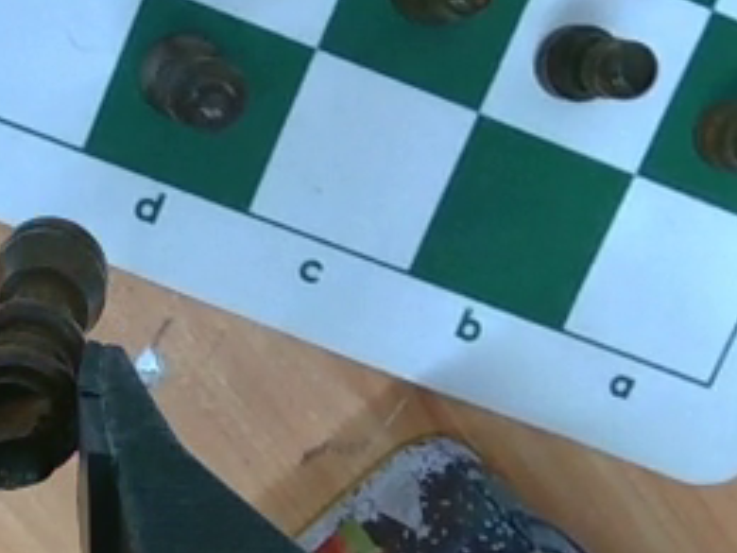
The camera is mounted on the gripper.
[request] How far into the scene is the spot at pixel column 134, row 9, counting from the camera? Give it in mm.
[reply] 240 mm.
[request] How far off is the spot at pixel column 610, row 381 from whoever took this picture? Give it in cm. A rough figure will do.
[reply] 29 cm.
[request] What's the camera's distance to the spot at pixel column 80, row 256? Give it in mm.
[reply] 170 mm.
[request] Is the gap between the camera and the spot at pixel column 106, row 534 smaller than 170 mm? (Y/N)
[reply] Y.
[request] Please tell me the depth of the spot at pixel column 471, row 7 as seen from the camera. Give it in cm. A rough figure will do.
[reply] 23 cm.
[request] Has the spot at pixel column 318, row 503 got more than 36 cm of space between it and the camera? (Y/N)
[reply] N.
